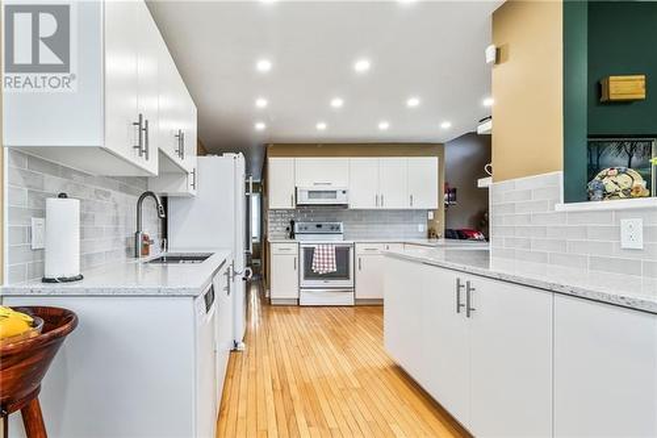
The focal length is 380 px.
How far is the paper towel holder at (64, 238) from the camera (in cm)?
141.7
